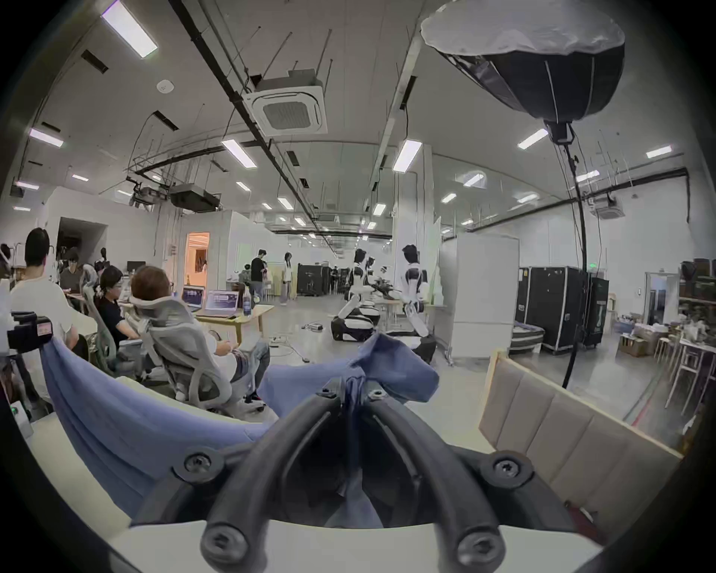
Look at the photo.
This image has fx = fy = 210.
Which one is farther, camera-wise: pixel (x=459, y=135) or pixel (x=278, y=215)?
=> pixel (x=278, y=215)
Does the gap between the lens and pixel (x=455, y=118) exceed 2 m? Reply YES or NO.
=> YES
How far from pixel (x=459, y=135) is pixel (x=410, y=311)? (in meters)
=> 4.83
